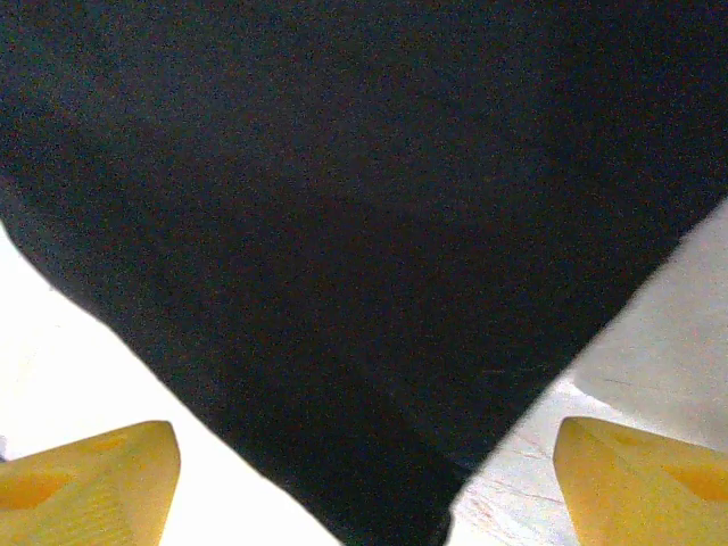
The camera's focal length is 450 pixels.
Input: From the camera's point of view, is the point at (x=637, y=405) or the point at (x=407, y=271) farther away? Answer in a sentence.
Output: For the point at (x=407, y=271) versus the point at (x=637, y=405), the deeper object is the point at (x=407, y=271).
Input: In this picture, how far from the camera is the point at (x=672, y=307)? Answer in a sentence.
Output: From the lens, the point at (x=672, y=307) is about 3.6 inches away.
Input: Straight-line distance, the point at (x=614, y=414) to the point at (x=672, y=307)? Answer in a sentence.
Output: The segment joining the point at (x=614, y=414) and the point at (x=672, y=307) has a length of 1.1 inches.
Input: the point at (x=614, y=414) or the point at (x=330, y=197) nearer to camera
Answer in a sentence.
Output: Measured from the camera, the closer of the point at (x=614, y=414) and the point at (x=330, y=197) is the point at (x=614, y=414).
Input: Depth-wise, the point at (x=506, y=228) or the point at (x=179, y=440): which comes first? Answer in a sentence.
Output: Comparing the point at (x=506, y=228) with the point at (x=179, y=440), the nearer to the camera is the point at (x=506, y=228).
